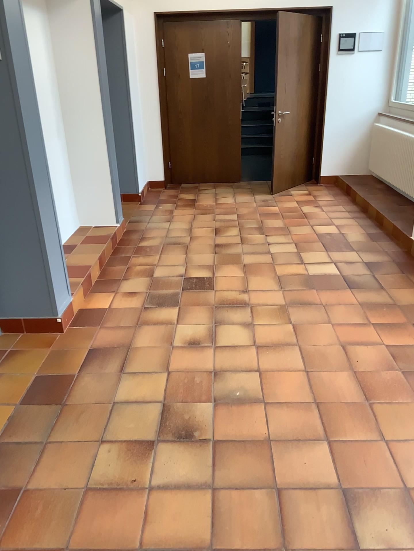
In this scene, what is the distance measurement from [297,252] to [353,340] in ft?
4.79

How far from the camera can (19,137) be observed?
251 cm

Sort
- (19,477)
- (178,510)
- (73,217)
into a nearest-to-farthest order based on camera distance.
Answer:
1. (178,510)
2. (19,477)
3. (73,217)

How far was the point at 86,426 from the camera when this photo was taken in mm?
2125

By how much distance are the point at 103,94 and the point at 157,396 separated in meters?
3.02

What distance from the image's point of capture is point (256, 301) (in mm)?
3238

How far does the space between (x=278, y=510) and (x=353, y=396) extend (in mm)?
785

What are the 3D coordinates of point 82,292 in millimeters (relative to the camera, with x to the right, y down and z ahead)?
(-914, 171, 3381)

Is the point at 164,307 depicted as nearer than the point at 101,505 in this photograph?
No

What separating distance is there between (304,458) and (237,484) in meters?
0.31

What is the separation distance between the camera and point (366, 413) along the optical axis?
2.15 meters

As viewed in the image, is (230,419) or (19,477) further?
(230,419)

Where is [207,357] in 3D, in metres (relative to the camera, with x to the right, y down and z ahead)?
(0.01, 0.50, 2.63)

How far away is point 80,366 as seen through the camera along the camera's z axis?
2.58 meters

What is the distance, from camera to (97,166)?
14.5ft

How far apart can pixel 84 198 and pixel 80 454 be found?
3058 mm

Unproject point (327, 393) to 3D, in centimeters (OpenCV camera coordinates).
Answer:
(61, 62, 229)

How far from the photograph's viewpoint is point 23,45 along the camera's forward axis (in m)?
2.44

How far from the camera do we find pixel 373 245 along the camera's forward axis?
419 centimetres

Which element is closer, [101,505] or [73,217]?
[101,505]

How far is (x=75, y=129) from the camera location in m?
4.28

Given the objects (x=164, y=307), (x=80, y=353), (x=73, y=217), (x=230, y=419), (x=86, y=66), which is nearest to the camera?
(x=230, y=419)

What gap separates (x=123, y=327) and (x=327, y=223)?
270 centimetres
